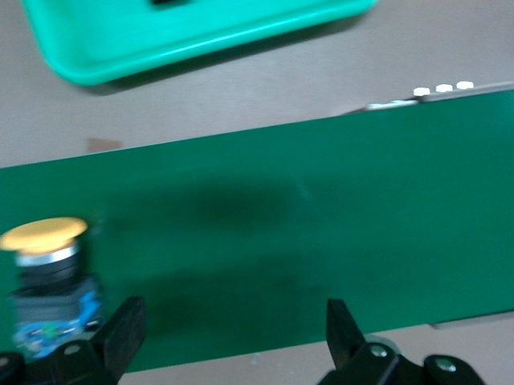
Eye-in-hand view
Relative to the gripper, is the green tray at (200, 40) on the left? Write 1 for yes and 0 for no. 1
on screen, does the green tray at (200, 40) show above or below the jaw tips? above
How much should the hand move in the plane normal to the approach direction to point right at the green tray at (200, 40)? left: 3.1 centimeters; up: 16.4 centimeters
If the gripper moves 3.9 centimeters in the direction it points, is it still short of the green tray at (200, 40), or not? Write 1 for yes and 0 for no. 1
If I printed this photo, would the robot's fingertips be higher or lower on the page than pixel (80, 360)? higher
